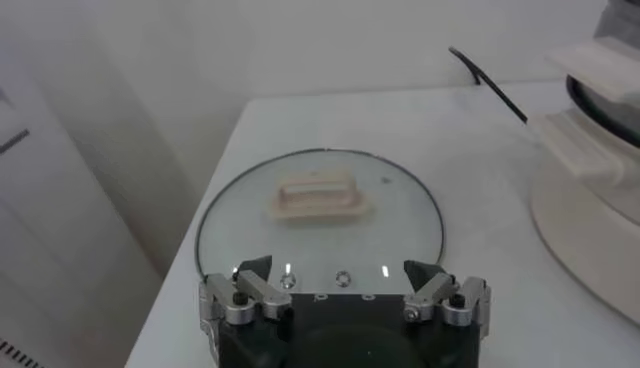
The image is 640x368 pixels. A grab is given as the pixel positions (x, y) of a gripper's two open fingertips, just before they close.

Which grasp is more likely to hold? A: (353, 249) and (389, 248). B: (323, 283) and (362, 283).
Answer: B

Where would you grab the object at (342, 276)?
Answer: [[323, 280], [363, 279]]

